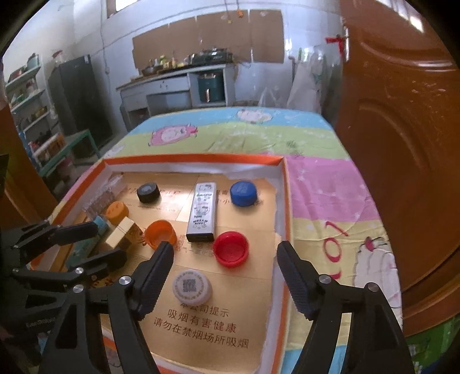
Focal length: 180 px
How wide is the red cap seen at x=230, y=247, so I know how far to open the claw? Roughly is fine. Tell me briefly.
About 30 mm.
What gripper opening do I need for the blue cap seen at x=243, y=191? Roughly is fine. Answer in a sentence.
I'd estimate 28 mm.
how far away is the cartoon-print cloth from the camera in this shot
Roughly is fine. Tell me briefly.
Roughly 158 mm from the viewpoint.
